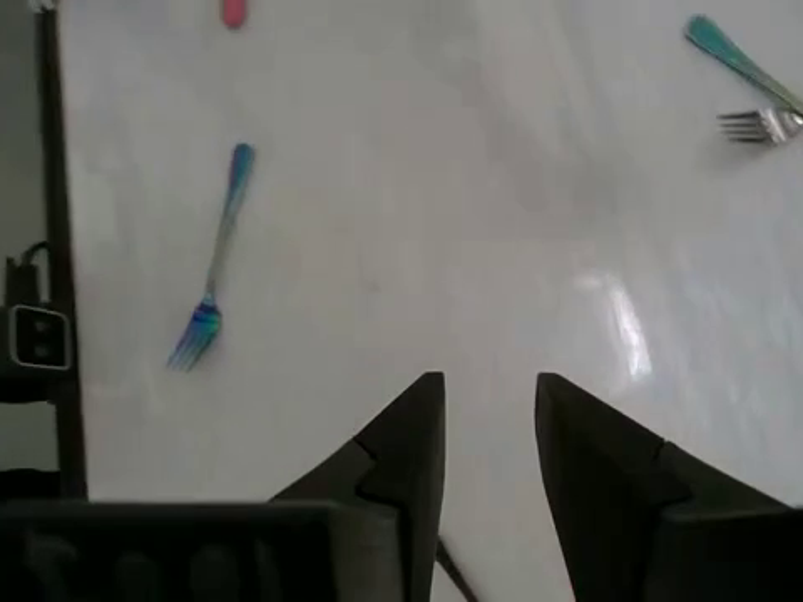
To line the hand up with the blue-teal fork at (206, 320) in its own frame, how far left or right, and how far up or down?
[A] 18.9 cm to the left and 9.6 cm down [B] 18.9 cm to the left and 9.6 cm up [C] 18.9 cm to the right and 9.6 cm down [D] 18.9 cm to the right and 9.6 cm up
A
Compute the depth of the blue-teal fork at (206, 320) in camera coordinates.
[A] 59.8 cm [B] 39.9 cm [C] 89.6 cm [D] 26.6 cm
B
